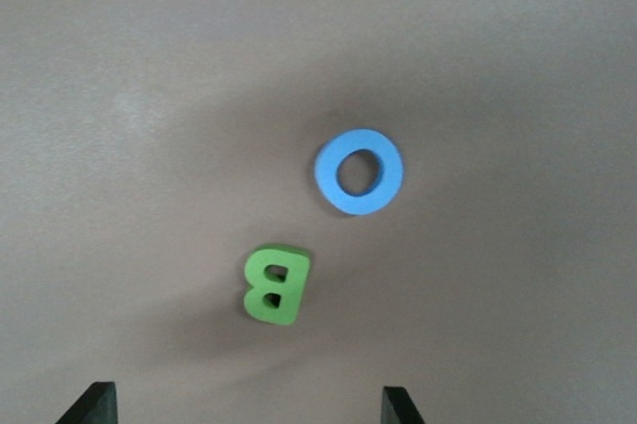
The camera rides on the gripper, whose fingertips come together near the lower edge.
1. Alignment to the small green letter, two components please: lateral and vertical. In meters, please. Roughly is fine. Reply in plain English.
Roughly 0.01 meters to the right and 0.05 meters up.
